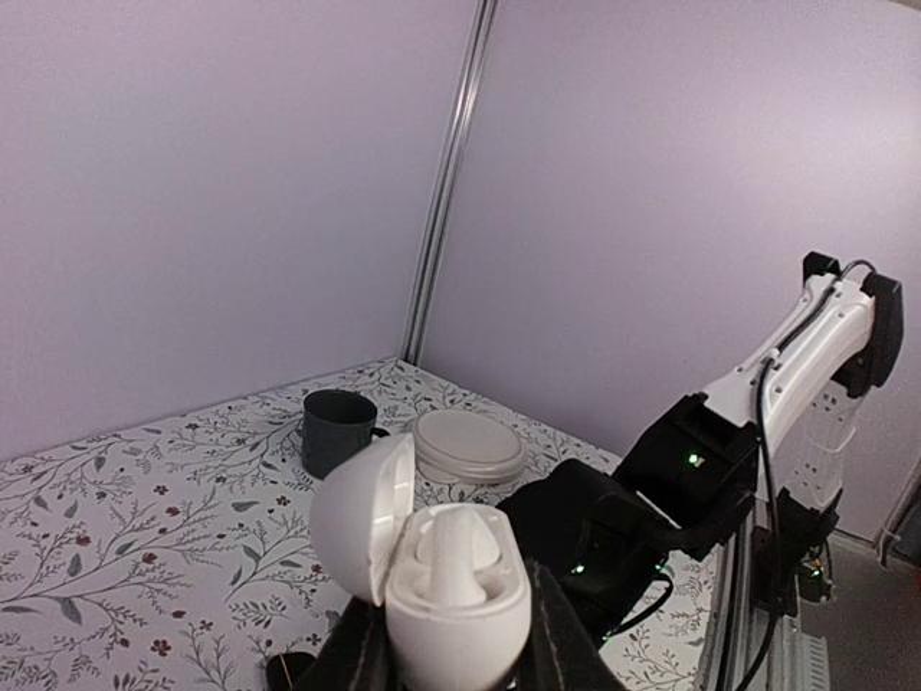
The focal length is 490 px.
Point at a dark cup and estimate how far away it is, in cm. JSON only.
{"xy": [340, 431], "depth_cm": 54.2}
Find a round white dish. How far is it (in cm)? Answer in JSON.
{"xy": [466, 446], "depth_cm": 67.7}
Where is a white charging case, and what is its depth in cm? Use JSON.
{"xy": [446, 589], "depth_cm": 6.6}
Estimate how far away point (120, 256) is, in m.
0.479
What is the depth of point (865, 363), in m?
0.331
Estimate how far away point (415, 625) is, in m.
0.063
